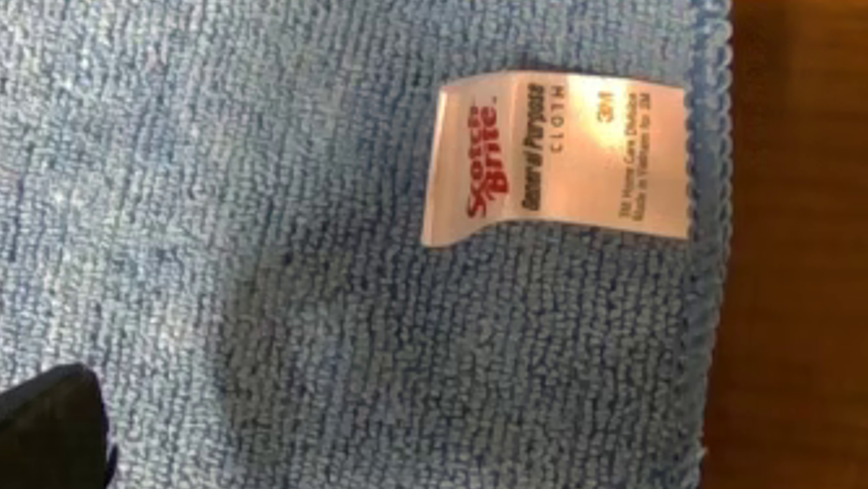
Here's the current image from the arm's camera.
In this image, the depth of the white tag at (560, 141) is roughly 10.9 centimeters.
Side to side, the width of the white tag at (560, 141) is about 1.9 centimeters.
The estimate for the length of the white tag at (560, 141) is 3.2 centimeters.
